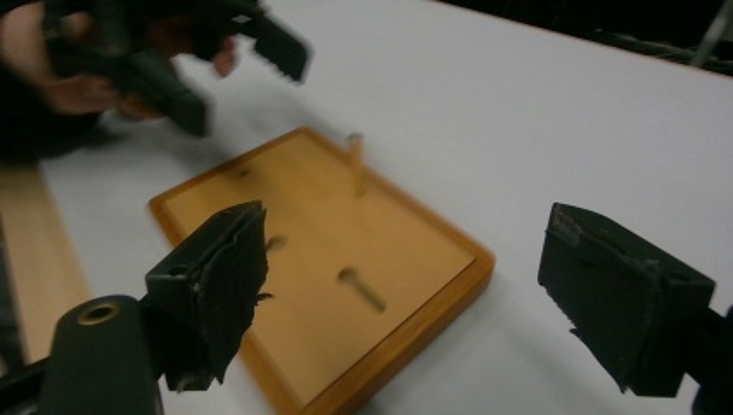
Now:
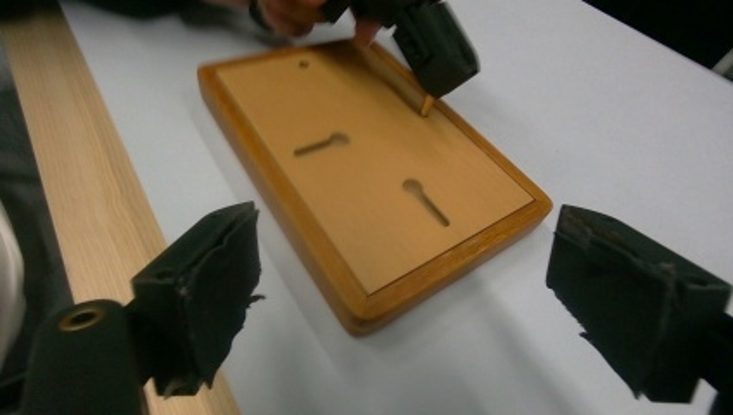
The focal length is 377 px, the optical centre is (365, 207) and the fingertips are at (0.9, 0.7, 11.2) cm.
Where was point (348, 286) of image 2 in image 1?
[282, 401]
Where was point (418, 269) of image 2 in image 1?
[353, 368]
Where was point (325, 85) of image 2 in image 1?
[264, 189]
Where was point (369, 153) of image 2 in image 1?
[304, 250]
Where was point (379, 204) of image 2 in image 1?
[314, 304]
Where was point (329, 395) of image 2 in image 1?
out of view
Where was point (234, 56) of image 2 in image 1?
[180, 182]
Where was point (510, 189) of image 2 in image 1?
[450, 252]
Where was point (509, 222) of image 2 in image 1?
[449, 291]
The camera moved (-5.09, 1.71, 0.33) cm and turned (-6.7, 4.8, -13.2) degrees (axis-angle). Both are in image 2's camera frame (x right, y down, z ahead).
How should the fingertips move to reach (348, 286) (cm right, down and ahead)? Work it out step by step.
In image 1: (282, 401)
Lens distortion: small
Without the rotation = (282, 401) rotated by (6.7, -4.8, 13.2) degrees = (217, 326)
Disparity in x = 217 - 348 = -131 px
Pixels from centre = 217 - 365 = -148 px
Depth = (focal length * move right - pixels from centre * move ahead) / disparity = (377 * (-5.09) - (-148) * 0.33) / (-131) = (-1918.93 - (-48.84)) / (-131) = -1870.09 / (-131) = 14.3 cm
Right of the camera = (x - centre x) * depth / focal length = (348 - 365) * 14.3 / 377 = -0.6 cm
Down from the camera = (y - centre y) * depth / focal length = (286 - 207) * 14.3 / 377 = 3.0 cm
From the fingertips = (right, down, depth) - fingertips = (-0.6, 3.0, 14.3) - (0.9, 0.7, 11.2) = (-1.5, 2.3, 3.1) cm
If I closed now, would that point be between the fingertips? no
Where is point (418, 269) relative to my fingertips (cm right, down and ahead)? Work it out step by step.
In image 1: (353, 368)
Lens distortion: small
Without the rotation = (353, 368) rotated by (6.7, -4.8, 13.2) degrees = (292, 310)
Disparity in x = 292 - 418 = -126 px
Pixels from centre = 292 - 365 = -73 px
Depth = (focal length * move right - pixels from centre * move ahead) / disparity = (377 * (-5.09) - (-73) * 0.33) / (-126) = (-1918.93 - (-24.09)) / (-126) = -1894.84 / (-126) = 15.0 cm
Right of the camera = (x - centre x) * depth / focal length = (418 - 365) * 15.0 / 377 = 2.1 cm
Down from the camera = (y - centre y) * depth / focal length = (269 - 207) * 15.0 / 377 = 2.5 cm
From the fingertips = (right, down, depth) - fingertips = (2.1, 2.5, 15.0) - (0.9, 0.7, 11.2) = (1.2, 1.8, 3.8) cm
If I closed now, would that point be between the fingertips? no
